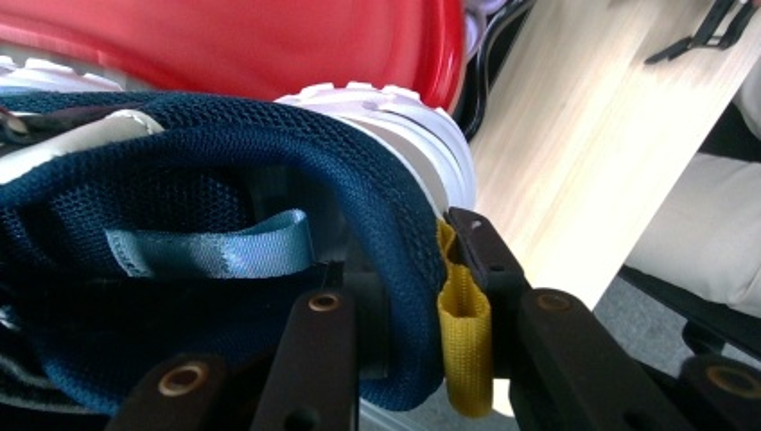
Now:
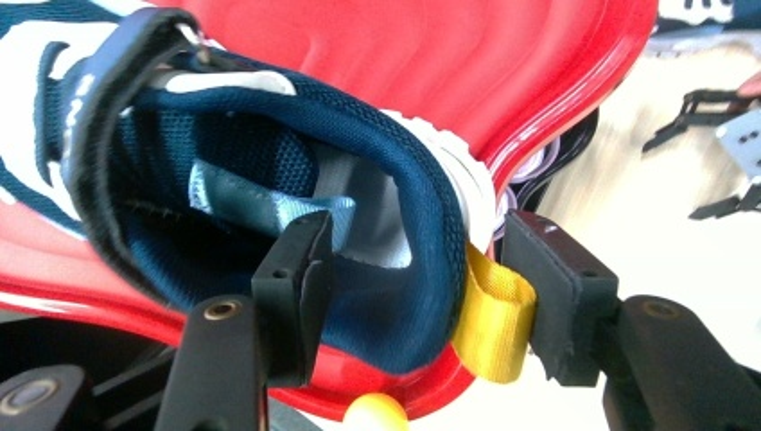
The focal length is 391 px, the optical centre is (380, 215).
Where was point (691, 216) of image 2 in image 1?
[648, 62]
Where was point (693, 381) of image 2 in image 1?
on the gripper
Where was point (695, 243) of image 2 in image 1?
[649, 90]
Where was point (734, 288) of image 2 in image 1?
[678, 131]
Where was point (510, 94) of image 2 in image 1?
out of view
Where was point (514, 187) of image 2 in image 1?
[484, 18]
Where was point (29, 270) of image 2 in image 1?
out of view
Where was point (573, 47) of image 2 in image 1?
out of view
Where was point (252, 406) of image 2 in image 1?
on the gripper
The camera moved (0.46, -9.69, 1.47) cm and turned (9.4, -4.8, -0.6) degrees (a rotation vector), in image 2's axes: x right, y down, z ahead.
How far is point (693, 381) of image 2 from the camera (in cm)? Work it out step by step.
Same point in image 1: it moves with the camera, so can't triangulate
Estimated depth ≈ 5.2 cm
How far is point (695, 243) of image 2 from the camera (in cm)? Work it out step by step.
Same point in image 1: (649, 90)
Lens distortion: small
Corrected for the turn = (649, 90) rotated by (-9.4, 4.8, 0.6) degrees = (689, 155)
Disparity in y = 155 − 243 = -88 px
Pixels from centre = 155 − 215 = -60 px
Depth = (focal length × move down − pixels from centre × move ahead) ÷ disparity = (391 × (-9.69) − (-60) × 1.47) ÷ (-88) = (-3788.79 − (-88.2)) ÷ (-88) = -3700.59 ÷ (-88) = 42.1 cm
